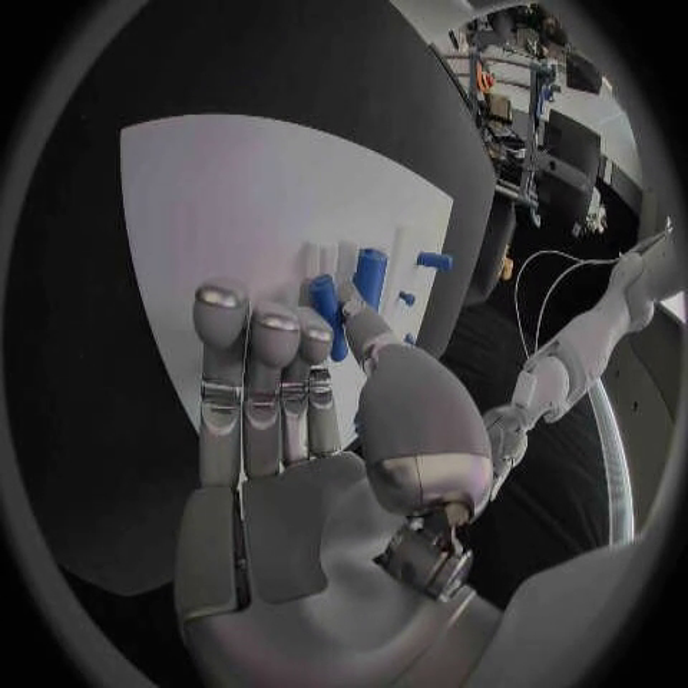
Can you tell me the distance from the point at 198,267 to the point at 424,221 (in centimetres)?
24.4

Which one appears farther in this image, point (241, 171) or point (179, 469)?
point (179, 469)

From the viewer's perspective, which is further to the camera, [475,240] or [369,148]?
[475,240]

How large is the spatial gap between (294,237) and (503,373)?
1.991 m

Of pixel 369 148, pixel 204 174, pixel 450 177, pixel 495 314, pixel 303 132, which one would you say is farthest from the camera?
pixel 495 314

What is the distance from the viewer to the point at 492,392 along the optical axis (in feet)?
3.917

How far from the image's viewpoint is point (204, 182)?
0.236ft

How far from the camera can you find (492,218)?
924 mm

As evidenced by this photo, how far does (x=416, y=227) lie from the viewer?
0.672 feet

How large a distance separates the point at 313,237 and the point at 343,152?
0.185 feet

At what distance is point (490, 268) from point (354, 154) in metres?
1.448

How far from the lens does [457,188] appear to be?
0.249m

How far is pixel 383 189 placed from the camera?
151 mm

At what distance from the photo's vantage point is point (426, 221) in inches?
8.50

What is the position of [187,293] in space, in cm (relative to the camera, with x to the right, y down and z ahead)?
(-8.7, -2.3, 8.9)

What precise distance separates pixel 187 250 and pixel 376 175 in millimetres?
149

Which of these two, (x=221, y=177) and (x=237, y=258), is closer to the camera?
(x=221, y=177)

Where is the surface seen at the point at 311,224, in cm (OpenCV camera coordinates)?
(-1.8, -6.7, 12.5)

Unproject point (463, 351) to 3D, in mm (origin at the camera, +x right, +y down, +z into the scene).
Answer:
(1115, 63, 1493)

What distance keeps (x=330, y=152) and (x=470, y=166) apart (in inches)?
13.09

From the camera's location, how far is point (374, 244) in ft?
0.568

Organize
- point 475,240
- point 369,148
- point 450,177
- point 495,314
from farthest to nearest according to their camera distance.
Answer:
1. point 495,314
2. point 475,240
3. point 450,177
4. point 369,148

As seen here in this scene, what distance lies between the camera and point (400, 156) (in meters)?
0.150
